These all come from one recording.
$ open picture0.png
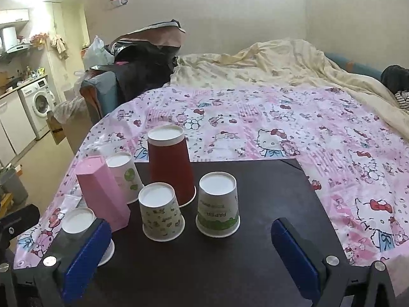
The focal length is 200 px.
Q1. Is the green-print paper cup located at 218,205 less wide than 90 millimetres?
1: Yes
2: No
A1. 1: Yes

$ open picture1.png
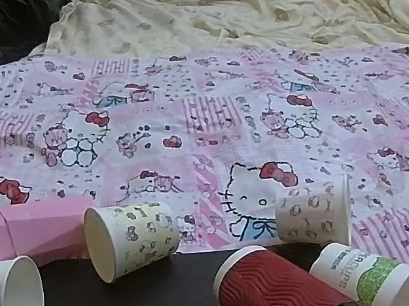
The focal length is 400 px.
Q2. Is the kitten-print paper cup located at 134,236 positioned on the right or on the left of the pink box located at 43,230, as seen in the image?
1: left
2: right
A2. 2: right

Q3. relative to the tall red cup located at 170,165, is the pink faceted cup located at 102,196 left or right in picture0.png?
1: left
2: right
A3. 1: left

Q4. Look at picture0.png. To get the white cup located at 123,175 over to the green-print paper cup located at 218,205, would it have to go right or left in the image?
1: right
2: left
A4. 1: right

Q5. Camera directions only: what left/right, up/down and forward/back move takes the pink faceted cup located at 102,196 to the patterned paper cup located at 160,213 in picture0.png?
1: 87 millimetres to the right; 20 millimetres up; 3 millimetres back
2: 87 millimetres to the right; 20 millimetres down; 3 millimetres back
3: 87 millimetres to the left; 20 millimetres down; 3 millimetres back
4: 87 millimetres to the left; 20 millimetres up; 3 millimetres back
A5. 2: 87 millimetres to the right; 20 millimetres down; 3 millimetres back

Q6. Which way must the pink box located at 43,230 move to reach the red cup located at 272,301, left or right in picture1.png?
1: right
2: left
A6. 1: right

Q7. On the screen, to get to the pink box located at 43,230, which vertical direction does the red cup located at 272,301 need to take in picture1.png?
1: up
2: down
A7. 1: up

